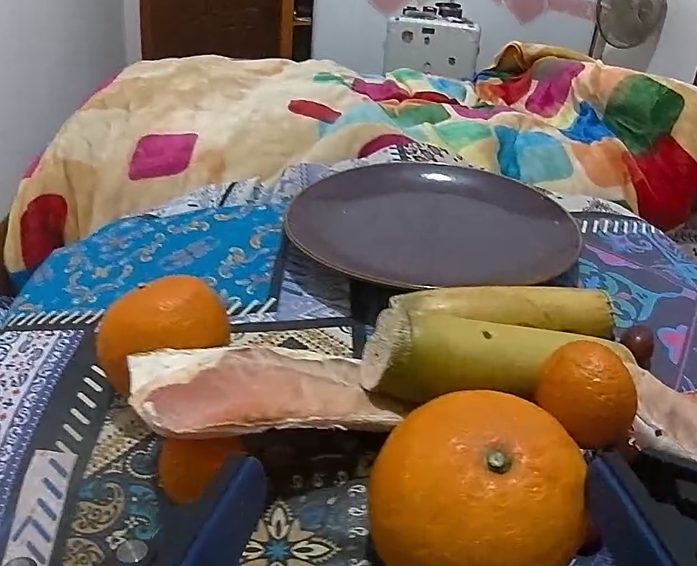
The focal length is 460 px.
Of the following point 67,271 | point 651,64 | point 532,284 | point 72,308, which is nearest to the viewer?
point 532,284

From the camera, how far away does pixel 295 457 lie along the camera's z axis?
164 mm

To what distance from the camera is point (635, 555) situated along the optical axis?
6.4 cm

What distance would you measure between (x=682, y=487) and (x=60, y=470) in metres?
0.24

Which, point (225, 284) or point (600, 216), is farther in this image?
point (600, 216)

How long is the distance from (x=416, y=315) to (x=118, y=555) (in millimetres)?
122

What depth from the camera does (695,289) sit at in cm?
25.4

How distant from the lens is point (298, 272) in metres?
0.27

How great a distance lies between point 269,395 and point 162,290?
0.07 m

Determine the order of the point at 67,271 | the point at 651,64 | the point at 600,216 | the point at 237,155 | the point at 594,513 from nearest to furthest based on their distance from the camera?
the point at 594,513
the point at 67,271
the point at 600,216
the point at 237,155
the point at 651,64

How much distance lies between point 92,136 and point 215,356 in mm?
613

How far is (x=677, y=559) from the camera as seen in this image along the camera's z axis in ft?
0.17

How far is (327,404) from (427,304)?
0.06 m

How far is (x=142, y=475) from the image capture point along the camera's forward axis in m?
0.16

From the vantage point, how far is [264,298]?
0.825 feet

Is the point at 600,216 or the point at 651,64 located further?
the point at 651,64

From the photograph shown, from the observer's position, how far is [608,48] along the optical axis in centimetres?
160.5

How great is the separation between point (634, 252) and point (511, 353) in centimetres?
21.6

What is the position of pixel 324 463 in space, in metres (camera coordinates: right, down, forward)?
(-0.010, 0.067, 0.162)

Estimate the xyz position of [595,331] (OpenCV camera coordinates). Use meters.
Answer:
(0.111, 0.020, 0.183)

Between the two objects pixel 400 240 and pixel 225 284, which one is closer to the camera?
pixel 225 284

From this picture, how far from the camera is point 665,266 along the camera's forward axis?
10.89 inches

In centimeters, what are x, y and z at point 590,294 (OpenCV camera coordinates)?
(11.3, 0.3, 19.2)
